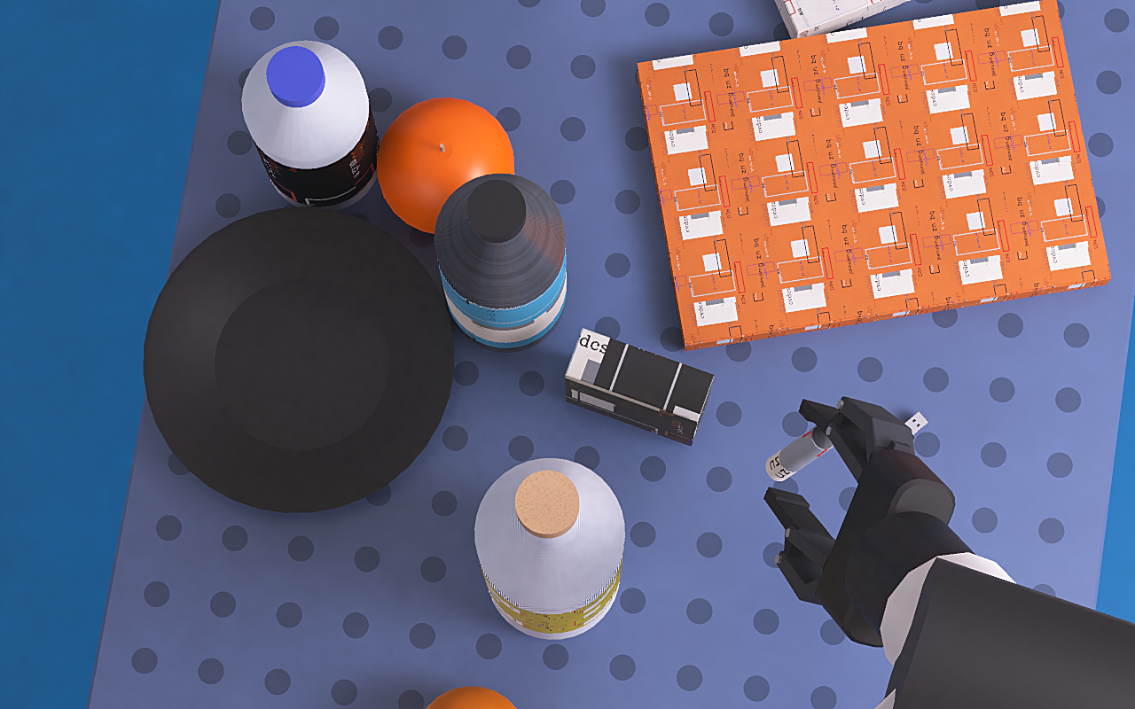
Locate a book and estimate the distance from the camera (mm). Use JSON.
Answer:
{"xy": [872, 175], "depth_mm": 1668}

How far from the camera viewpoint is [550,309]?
1604 millimetres

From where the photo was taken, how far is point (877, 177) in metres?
1.67

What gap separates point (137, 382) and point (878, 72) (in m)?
0.88

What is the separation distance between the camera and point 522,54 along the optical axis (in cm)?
170.1

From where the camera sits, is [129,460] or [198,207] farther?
[129,460]

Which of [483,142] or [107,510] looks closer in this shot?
[483,142]

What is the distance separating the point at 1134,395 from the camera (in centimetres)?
235.1

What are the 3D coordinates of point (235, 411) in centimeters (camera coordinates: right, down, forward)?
(-19.0, 3.3, 165.9)

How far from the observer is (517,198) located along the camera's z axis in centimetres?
146.7

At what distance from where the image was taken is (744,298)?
1.66 m

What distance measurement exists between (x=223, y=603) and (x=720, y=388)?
0.31 metres

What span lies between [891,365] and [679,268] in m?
0.13

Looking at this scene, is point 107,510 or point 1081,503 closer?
point 1081,503

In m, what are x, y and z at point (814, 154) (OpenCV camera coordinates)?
(0.142, -0.115, 1.671)

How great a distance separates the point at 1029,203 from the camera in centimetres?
166.5

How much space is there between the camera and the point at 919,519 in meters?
1.38

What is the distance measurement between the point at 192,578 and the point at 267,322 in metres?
0.15
